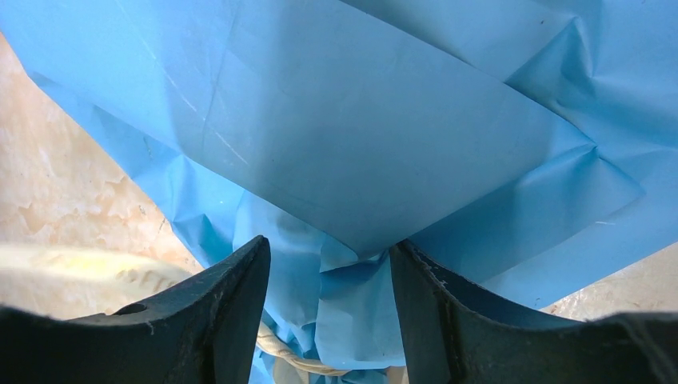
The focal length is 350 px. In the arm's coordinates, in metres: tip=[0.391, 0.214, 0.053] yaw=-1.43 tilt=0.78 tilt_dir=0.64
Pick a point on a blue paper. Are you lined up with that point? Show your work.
Blue paper: pixel (342, 127)
Where the gripper would land, going straight down: (330, 241)
Error right in the picture ~ 0.017 m
Error up in the picture ~ 0.049 m
Picture right, in the arm's axes = (cos(yaw), sin(yaw)) = (cos(-1.43), sin(-1.43)) = (0.140, -0.990)
Picture up, in the arm's axes = (-sin(yaw), cos(yaw)) = (0.990, 0.140)
Move = error right * picture right + error up * picture up = 0.017 * (0.140, -0.990) + 0.049 * (0.990, 0.140) = (0.051, -0.010) m
Target = tip + move = (0.391, 0.214) + (0.051, -0.010) = (0.442, 0.204) m
Distance to move = sqrt(0.051**2 + (-0.010)**2) = 0.052 m
Lined up (within 0.02 m)? 0.052 >= 0.02, so no
